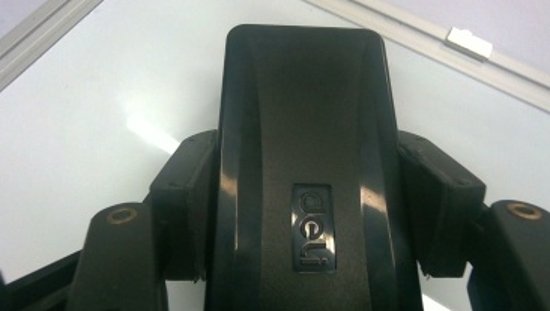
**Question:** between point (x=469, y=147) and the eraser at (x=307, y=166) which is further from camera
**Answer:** point (x=469, y=147)

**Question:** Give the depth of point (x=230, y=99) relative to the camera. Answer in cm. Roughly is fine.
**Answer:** 9 cm

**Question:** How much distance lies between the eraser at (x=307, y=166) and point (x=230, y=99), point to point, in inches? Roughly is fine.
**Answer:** 1 in

